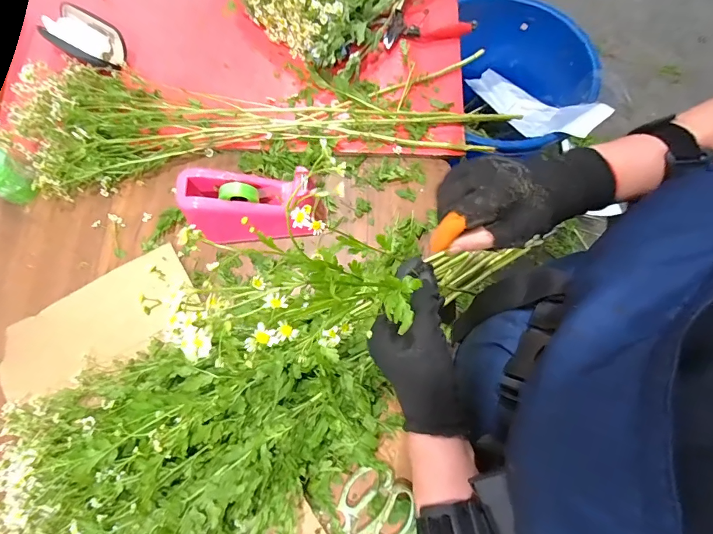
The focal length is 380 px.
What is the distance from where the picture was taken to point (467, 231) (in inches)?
13.28

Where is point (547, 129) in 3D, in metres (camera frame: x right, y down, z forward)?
(0.521, -0.374, 1.066)

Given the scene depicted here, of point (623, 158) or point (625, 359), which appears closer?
point (625, 359)

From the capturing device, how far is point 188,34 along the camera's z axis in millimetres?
734

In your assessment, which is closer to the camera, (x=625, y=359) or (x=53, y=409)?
(x=625, y=359)

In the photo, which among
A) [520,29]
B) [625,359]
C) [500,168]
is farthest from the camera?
[520,29]

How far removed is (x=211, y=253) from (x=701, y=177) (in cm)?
57.8

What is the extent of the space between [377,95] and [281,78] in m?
0.182

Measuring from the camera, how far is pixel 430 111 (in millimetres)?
677

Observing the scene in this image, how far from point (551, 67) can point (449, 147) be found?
87.5cm

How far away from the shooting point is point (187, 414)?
440 millimetres

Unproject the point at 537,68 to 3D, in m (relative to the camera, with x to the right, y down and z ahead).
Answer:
(0.583, -0.640, 1.263)

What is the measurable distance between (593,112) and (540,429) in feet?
3.042

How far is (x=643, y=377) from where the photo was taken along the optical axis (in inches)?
6.50

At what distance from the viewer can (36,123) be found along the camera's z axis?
612 mm

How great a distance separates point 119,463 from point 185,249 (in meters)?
0.312

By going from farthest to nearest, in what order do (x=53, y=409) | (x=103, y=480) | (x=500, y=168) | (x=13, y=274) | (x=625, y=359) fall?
1. (x=13, y=274)
2. (x=53, y=409)
3. (x=103, y=480)
4. (x=500, y=168)
5. (x=625, y=359)

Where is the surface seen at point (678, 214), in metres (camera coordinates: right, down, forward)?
(0.169, -0.027, 0.207)

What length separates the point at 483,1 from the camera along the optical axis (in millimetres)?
1137

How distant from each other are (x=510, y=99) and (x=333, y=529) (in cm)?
124.2

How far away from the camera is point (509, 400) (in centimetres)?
28.7

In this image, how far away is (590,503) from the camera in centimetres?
16.7

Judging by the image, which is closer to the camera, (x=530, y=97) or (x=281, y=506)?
(x=281, y=506)
